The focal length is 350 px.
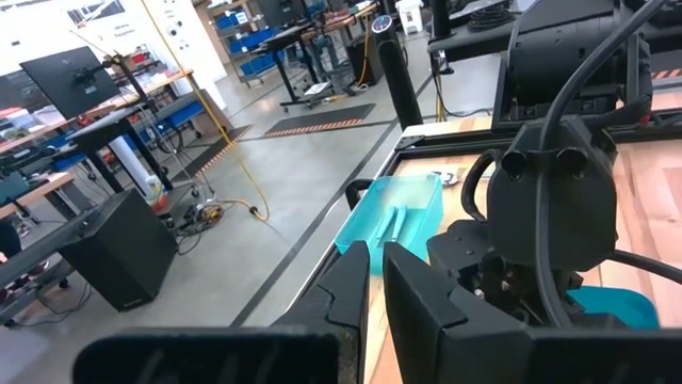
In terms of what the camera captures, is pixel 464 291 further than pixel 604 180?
No

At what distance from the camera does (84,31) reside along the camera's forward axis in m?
4.378

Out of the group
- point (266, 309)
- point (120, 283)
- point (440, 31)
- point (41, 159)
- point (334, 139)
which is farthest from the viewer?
point (334, 139)

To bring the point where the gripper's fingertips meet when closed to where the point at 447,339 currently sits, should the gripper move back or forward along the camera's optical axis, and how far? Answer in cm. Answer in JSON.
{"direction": "back", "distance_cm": 5.3}

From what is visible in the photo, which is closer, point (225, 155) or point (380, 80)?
point (225, 155)

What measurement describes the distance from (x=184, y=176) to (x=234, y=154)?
0.646 m

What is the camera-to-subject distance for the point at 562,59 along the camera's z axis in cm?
21.4

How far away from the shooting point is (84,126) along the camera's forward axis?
291.3 centimetres

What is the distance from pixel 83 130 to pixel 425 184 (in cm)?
296.5

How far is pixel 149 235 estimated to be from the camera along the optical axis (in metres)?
2.397

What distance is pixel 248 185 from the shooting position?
321.1 cm

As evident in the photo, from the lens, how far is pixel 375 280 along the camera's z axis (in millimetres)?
518

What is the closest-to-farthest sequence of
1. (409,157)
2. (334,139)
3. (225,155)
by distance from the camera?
(409,157)
(334,139)
(225,155)

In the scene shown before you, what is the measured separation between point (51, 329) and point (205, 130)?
10.676 ft

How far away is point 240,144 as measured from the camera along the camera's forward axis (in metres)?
4.286

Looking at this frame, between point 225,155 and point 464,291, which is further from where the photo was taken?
point 225,155

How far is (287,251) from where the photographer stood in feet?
7.018

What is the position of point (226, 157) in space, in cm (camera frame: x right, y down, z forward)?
(-139.3, -44.8, 408.4)

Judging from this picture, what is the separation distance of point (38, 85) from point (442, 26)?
8.763ft

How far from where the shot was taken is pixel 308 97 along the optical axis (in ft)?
15.006

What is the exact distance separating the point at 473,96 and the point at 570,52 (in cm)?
313.4

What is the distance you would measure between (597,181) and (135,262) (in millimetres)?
2494

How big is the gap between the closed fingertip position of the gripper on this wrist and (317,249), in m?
1.974

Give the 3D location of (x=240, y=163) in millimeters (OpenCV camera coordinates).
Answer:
(-1118, -339, 3717)

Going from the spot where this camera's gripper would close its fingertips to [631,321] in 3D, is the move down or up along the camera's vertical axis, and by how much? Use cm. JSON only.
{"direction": "down", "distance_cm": 9.7}

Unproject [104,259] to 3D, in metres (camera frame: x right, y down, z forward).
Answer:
(-1.403, 0.378, 2.005)

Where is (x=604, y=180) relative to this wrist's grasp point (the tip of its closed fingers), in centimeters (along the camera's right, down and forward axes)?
(10.9, -2.6, 4.7)
